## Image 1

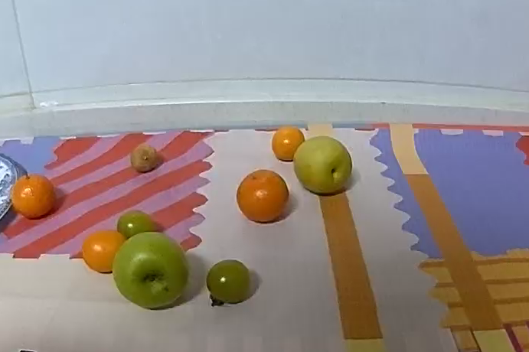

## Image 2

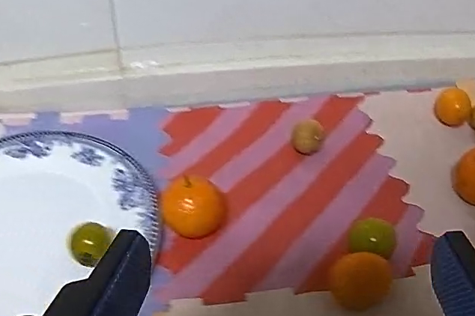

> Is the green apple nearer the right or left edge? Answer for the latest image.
Right
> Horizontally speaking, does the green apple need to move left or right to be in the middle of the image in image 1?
Right
